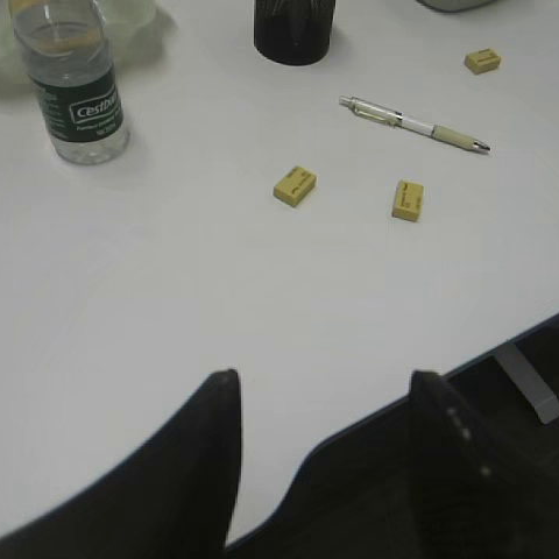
Sweeping sideways from the photo's centre, which direction gets you to the silver pen at (372, 111) before you hit the edge, right or left?
Right

If you nudge a selection box from the bottle at (58, 34) to the silver pen at (372, 111) on this image using arrow keys, do you press left or right?
Right

